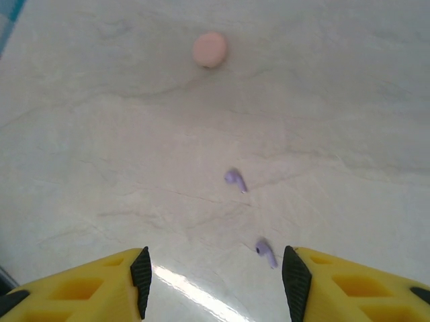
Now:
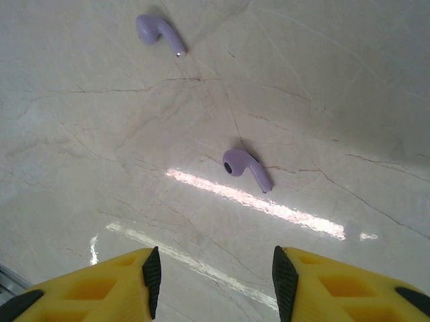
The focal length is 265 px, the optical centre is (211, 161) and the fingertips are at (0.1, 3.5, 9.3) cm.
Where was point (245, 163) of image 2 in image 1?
[265, 250]
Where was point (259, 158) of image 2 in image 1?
[272, 250]
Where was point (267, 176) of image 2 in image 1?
[274, 260]
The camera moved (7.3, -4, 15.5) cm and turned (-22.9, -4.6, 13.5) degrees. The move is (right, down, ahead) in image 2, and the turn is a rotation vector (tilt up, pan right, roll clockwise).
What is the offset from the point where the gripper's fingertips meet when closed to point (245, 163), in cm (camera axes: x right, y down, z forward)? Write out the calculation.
In image 1: (265, 250)
Lens distortion: small
With the camera's turn undone = (265, 250) rotated by (22.9, 4.6, -13.5) degrees = (292, 125)
Parallax in x = 292 - 245 = 47 px
Pixels from centre = 292 - 211 = 81 px
Depth = (focal length * move right - pixels from centre * move ahead) / parallax = (265 * 7.3 - 81 * 15.5) / 47 = (1934.5 - 1255.5) / 47 = 679 / 47 = 14.4 cm
Right of the camera = (x - centre x) * depth / focal length = (245 - 211) * 14.4 / 265 = 1.8 cm
Down from the camera = (y - centre y) * depth / focal length = (163 - 161) * 14.4 / 265 = 0.1 cm
Offset = (right, down, depth) - fingertips = (1.8, 0.1, 14.4) - (0.1, 3.5, 9.3) = (1.7, -3.4, 5.1) cm
Between the fingers? no
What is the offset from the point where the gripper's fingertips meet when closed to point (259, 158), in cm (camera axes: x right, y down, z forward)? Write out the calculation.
In image 1: (272, 250)
Lens distortion: small
With the camera's turn undone = (272, 250) rotated by (22.9, 4.6, -13.5) degrees = (299, 124)
Parallax in x = 299 - 259 = 40 px
Pixels from centre = 299 - 211 = 88 px
Depth = (focal length * move right - pixels from centre * move ahead) / parallax = (265 * 7.3 - 88 * 15.5) / 40 = (1934.5 - 1364) / 40 = 570.5 / 40 = 14.3 cm
Right of the camera = (x - centre x) * depth / focal length = (259 - 211) * 14.3 / 265 = 2.6 cm
Down from the camera = (y - centre y) * depth / focal length = (158 - 161) * 14.3 / 265 = -0.2 cm
Offset = (right, down, depth) - fingertips = (2.6, -0.2, 14.3) - (0.1, 3.5, 9.3) = (2.5, -3.7, 5.0) cm
Between the fingers? no
